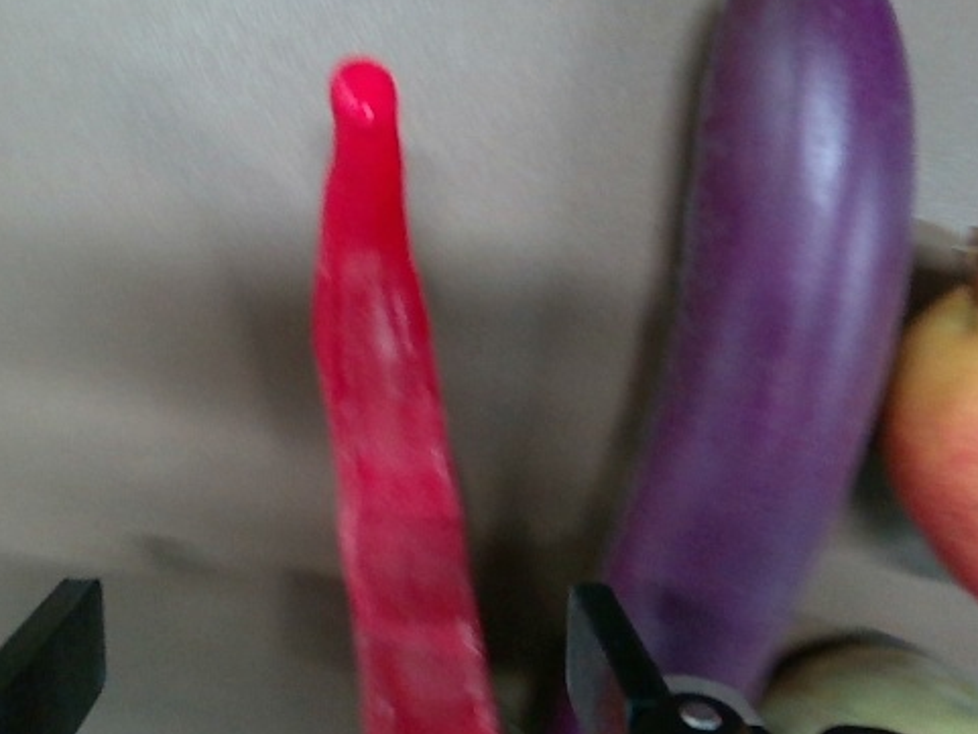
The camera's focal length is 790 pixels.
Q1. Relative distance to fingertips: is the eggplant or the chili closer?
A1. The chili.

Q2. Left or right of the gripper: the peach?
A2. Right.

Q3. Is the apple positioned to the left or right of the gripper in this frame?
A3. Right.

